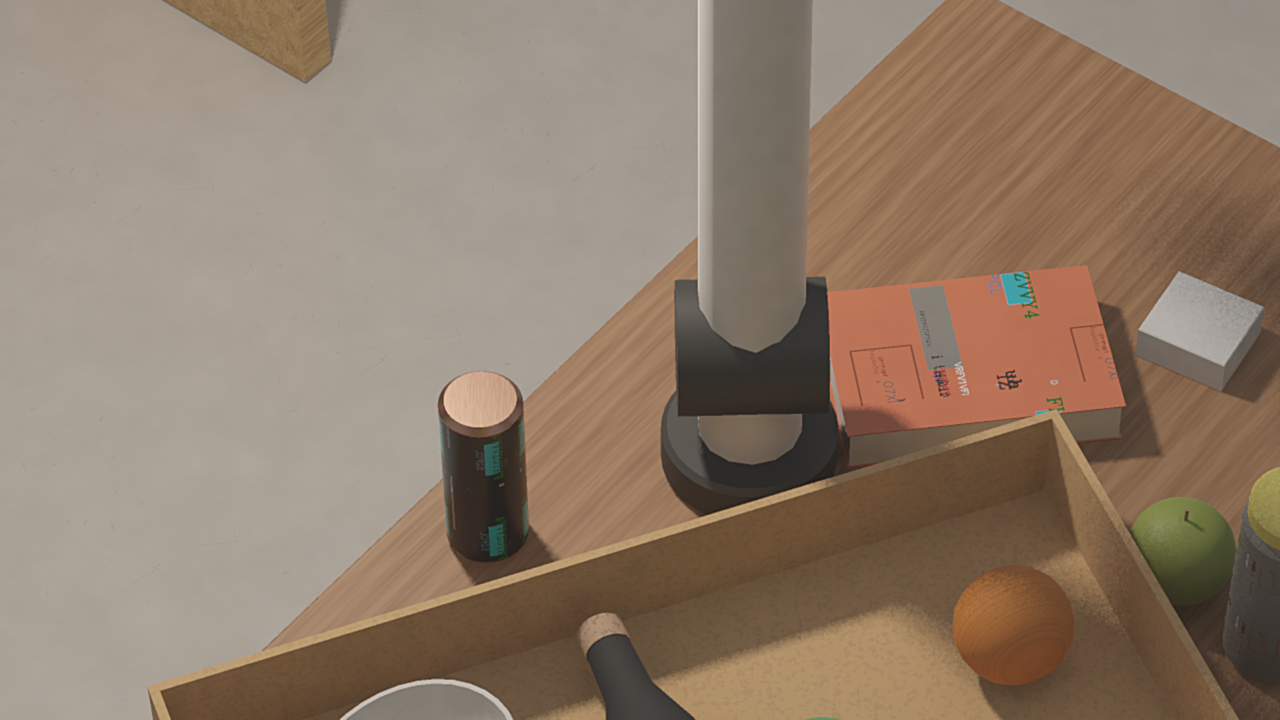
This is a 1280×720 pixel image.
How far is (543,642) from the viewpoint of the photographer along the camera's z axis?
8.496 feet

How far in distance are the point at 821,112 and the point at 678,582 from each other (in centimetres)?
126.5

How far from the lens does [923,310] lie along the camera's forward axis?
2.731 metres

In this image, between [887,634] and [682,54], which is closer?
[887,634]

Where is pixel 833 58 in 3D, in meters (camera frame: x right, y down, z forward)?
(0.180, -0.280, 3.843)

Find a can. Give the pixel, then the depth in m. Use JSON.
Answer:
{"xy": [484, 466], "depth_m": 2.560}

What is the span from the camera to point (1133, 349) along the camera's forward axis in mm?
2752

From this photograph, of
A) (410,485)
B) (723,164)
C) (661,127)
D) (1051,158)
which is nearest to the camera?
(723,164)

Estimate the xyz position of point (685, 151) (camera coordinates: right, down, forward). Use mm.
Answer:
(41, -190, 3767)

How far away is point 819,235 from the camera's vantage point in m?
2.821

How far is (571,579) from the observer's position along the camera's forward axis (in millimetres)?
2553

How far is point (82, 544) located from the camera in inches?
136.77

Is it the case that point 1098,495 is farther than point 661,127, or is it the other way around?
point 661,127

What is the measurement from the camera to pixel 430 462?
138.95 inches

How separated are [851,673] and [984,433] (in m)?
0.175

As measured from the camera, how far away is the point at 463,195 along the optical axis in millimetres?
3733

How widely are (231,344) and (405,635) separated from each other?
112.3 cm

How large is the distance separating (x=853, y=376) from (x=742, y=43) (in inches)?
14.29
